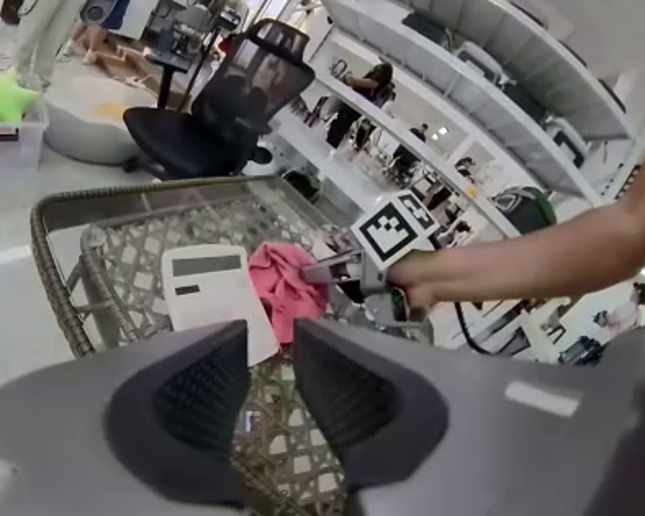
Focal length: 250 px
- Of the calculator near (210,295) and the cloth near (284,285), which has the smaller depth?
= calculator
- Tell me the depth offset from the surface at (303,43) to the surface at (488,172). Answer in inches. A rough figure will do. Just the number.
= 144
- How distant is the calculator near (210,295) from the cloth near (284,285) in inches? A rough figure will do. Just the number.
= 5
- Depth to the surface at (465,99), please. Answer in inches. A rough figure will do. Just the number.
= 48
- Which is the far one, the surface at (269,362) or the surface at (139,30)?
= surface at (139,30)
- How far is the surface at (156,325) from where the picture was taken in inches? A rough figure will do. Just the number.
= 9
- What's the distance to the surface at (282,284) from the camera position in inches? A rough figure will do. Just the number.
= 14
